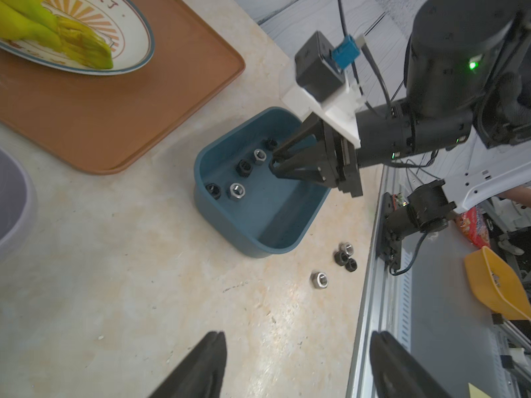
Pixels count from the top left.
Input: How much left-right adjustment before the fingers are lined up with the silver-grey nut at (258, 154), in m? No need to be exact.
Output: 0.06 m to the left
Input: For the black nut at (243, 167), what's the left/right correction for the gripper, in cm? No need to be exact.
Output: 8 cm to the left
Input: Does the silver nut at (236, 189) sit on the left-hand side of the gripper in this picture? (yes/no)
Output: yes
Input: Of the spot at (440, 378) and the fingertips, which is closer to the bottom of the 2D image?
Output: the spot at (440, 378)
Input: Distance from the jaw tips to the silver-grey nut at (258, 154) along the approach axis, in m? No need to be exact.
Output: approximately 0.33 m
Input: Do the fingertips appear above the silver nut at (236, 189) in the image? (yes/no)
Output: no
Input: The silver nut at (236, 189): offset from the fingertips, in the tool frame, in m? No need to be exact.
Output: 0.08 m to the left, 0.04 m down, 0.26 m forward
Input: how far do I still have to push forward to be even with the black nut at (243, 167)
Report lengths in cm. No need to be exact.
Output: approximately 29 cm
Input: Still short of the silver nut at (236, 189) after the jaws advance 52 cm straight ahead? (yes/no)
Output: no
